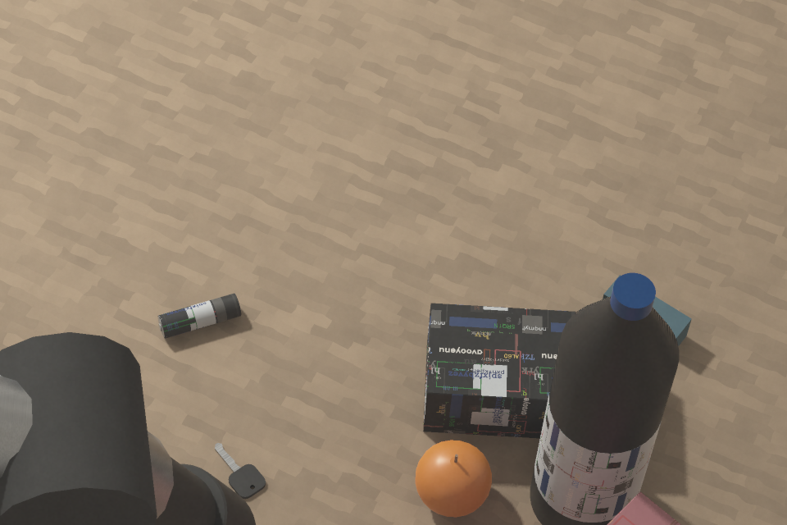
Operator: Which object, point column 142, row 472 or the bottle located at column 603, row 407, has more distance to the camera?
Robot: the bottle located at column 603, row 407
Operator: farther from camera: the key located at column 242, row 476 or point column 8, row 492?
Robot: the key located at column 242, row 476
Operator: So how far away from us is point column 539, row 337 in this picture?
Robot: about 1.61 metres
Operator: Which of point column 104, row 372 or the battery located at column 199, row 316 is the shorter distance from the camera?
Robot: point column 104, row 372
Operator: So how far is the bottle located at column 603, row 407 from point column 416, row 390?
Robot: about 0.29 metres
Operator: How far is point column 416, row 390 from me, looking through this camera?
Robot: about 1.65 metres
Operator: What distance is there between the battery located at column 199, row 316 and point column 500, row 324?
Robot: about 0.26 metres
